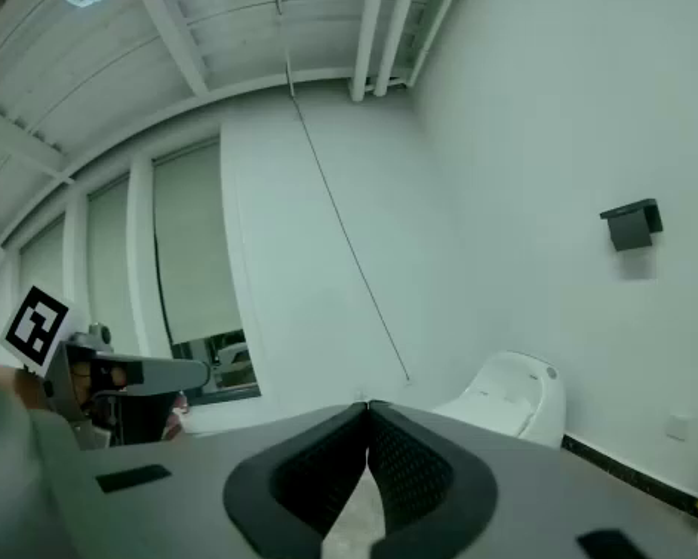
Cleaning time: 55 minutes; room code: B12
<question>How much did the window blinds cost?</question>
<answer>Can't tell from the photo</answer>
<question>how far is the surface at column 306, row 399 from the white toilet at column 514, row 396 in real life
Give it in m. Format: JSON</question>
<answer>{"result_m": 1.21}</answer>
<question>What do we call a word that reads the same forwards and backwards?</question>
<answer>It is called a palindrome.</answer>
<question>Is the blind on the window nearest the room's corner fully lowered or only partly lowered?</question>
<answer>Only partly lowered</answer>
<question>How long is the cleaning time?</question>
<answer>55 minutes</answer>
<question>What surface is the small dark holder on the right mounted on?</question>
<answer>Wall</answer>
